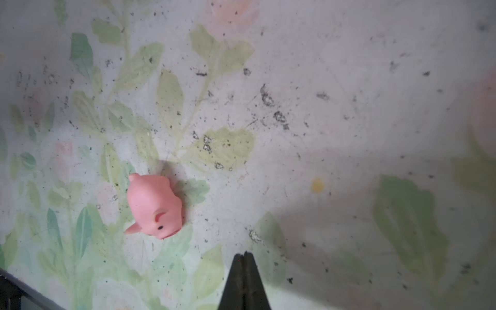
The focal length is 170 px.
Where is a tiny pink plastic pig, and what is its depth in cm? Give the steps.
Position in the image: (155, 206)
Edges: (129, 205), (181, 208)
Span in the image = sqrt((181 - 129)^2 + (208 - 205)^2) = 52 px
True span: about 3.5 cm
Depth = focal length * true span / span in the image = 170 * 3.5 / 52 = 11.4 cm
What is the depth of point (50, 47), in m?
0.19
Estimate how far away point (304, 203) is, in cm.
10.7
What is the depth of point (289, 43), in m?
0.11
